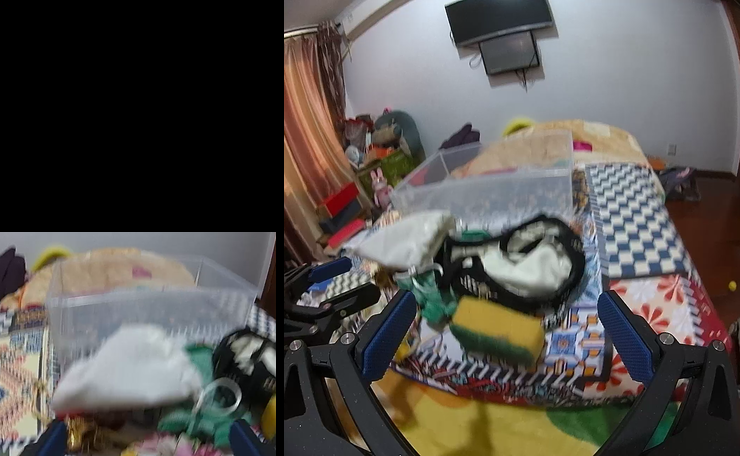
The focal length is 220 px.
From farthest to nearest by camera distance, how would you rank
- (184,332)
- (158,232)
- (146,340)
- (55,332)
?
(158,232) → (184,332) → (55,332) → (146,340)

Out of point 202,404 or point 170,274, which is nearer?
point 202,404

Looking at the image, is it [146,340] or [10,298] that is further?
[10,298]

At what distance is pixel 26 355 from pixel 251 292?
0.963 ft

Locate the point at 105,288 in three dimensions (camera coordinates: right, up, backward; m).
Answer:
(-0.055, 0.095, -0.364)

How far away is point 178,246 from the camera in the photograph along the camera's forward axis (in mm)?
1720

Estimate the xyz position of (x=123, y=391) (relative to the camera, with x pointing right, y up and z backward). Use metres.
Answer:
(-0.009, -0.029, -0.129)

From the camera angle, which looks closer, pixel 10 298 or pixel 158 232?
pixel 10 298

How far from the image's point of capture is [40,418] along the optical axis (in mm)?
173

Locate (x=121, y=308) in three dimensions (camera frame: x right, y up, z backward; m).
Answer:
(-0.016, 0.035, -0.216)

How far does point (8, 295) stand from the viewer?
71.6cm

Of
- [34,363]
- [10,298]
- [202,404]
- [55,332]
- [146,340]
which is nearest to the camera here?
[202,404]

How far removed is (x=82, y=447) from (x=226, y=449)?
0.379 ft

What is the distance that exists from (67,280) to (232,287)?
0.846ft

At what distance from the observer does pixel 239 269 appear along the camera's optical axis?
2049 millimetres

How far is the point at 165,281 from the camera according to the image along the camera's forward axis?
1.271 feet

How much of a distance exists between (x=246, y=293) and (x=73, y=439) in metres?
0.249

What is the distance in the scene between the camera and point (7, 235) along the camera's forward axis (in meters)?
1.234

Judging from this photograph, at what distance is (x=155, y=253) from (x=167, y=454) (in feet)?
5.841

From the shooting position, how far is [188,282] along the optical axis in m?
0.398

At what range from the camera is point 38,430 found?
165 millimetres

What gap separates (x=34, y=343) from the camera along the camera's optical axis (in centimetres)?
26.5

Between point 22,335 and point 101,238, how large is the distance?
146.1 cm
